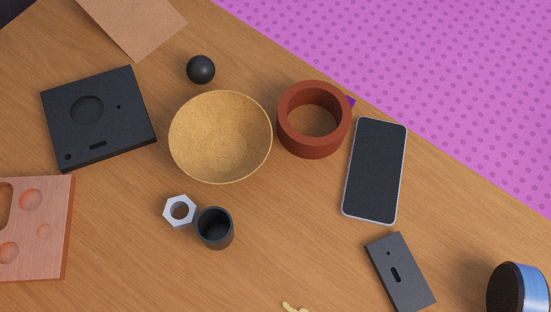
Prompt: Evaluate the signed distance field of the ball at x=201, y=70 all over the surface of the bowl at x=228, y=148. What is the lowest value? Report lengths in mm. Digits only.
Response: 43

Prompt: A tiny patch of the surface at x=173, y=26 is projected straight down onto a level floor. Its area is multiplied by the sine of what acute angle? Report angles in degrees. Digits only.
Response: 72

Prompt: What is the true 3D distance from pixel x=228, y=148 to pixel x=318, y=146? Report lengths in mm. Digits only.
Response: 128

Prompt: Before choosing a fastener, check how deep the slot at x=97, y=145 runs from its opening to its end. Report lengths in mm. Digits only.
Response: 8

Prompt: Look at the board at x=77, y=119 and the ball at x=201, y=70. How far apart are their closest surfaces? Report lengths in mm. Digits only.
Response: 71

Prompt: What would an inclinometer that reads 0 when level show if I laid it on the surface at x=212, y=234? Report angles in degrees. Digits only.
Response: 0

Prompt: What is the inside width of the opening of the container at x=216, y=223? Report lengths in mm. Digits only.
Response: 39

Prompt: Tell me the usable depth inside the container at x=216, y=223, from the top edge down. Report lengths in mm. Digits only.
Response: 51

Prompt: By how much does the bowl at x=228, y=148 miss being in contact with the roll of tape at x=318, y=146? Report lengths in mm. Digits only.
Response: 13

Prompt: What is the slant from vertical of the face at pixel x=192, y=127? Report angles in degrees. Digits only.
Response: 39

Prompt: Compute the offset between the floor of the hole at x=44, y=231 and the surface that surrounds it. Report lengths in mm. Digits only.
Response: 3

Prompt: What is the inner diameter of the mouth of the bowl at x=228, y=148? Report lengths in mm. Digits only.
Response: 131

